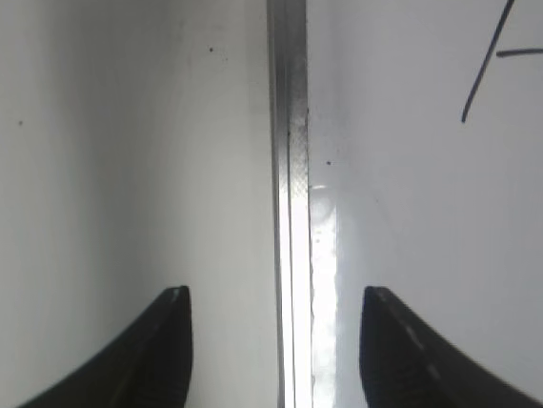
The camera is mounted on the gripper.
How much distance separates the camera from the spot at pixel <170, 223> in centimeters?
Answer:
The range from the camera to the spot at pixel <170, 223> is 26.1 cm.
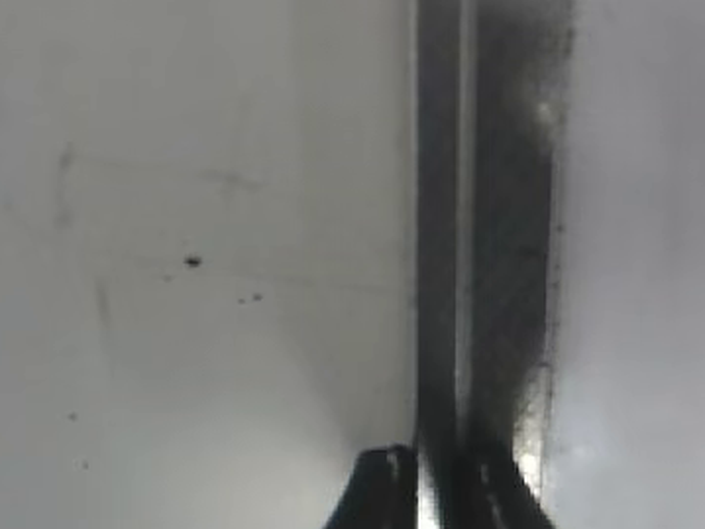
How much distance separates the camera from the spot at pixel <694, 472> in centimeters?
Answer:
The range from the camera to the spot at pixel <694, 472> is 12.1 cm.
